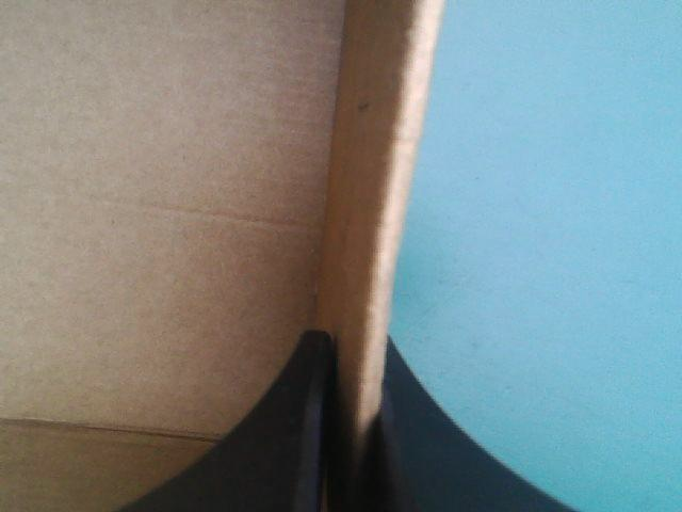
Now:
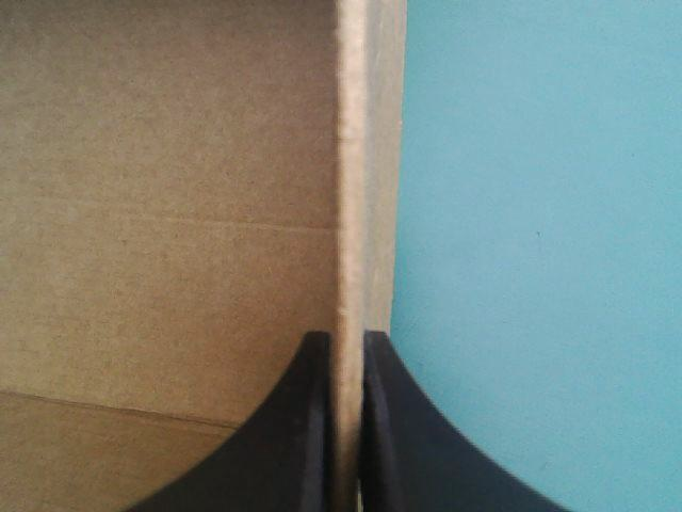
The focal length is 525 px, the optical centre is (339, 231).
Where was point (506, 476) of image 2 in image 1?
on the gripper
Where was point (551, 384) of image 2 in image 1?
[666, 386]
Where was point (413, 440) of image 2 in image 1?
on the gripper
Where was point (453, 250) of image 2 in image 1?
[551, 141]
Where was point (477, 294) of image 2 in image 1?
[580, 231]
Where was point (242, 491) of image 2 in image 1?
on the gripper
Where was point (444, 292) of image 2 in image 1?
[522, 223]
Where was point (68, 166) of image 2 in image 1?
out of view
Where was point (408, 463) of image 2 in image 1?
on the gripper
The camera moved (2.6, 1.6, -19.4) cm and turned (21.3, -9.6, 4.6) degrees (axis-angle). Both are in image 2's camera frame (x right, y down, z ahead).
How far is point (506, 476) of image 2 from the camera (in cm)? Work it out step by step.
Same point in image 1: it moves with the camera, so can't triangulate
Estimated depth ≈ 6.8 cm
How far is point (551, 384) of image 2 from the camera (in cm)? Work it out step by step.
Same point in image 1: (666, 386)
Lens distortion: small
Without the rotation = (666, 386) rotated by (-21.3, 9.6, -4.6) degrees = (927, 642)
Parallax in x = 927 − 551 = 376 px
Pixels from centre = 927 − 339 = 588 px
Depth = (focal length × move right − pixels from centre × move ahead) / parallax = (525 × 2.6 − 588 × (-19.4)) / 376 = (1365 − (-11407.2)) / 376 = 12772.2 / 376 = 34.0 cm
